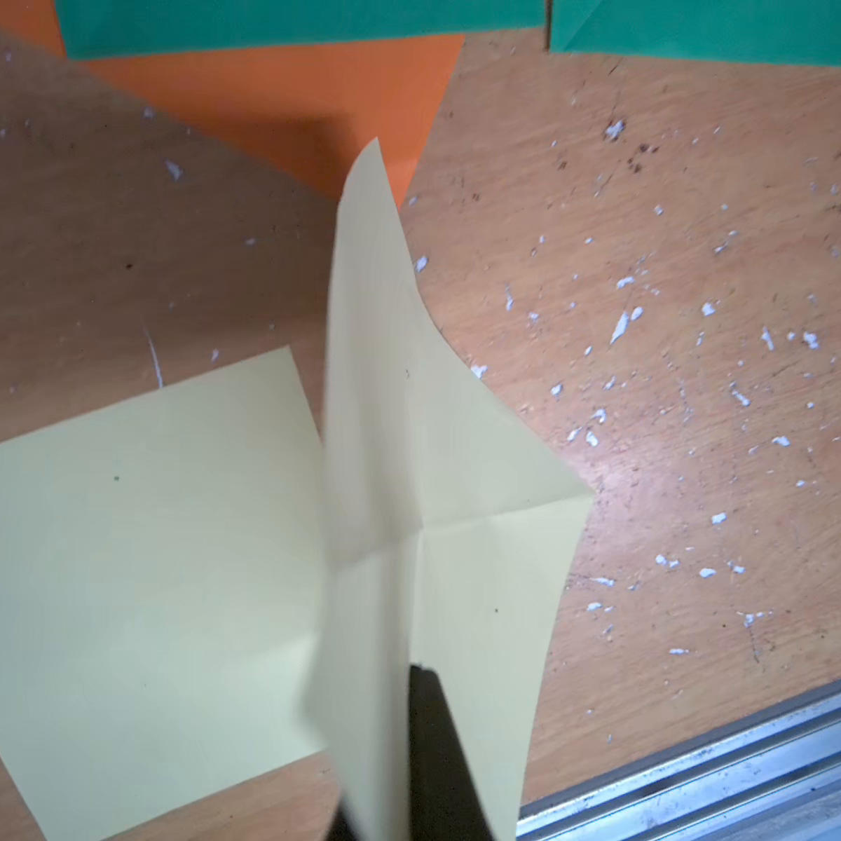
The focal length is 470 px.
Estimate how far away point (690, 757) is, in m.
0.278
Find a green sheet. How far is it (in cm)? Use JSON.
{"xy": [837, 33], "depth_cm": 21.6}
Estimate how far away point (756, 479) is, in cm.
25.3
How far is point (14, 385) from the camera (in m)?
0.204
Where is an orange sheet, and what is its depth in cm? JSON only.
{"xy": [299, 106], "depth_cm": 19.6}
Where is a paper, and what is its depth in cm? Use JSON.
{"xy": [108, 553], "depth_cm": 22.2}
